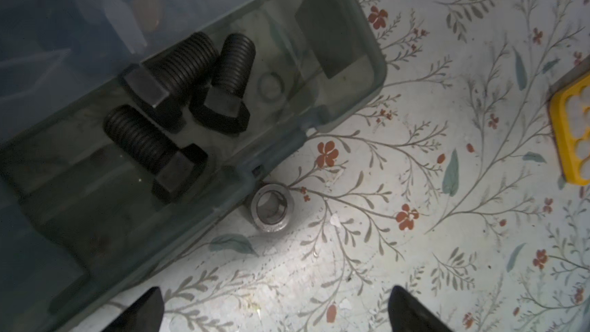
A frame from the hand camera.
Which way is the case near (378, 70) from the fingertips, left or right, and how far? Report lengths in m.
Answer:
Right 0.043 m.
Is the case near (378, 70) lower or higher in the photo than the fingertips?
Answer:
Higher.
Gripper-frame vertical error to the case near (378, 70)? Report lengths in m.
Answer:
Up 0.079 m.
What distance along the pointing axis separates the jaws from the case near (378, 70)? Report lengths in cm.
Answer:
3.8 cm.
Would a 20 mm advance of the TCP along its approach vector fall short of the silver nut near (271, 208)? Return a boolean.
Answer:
True
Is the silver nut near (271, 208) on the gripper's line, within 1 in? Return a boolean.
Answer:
True
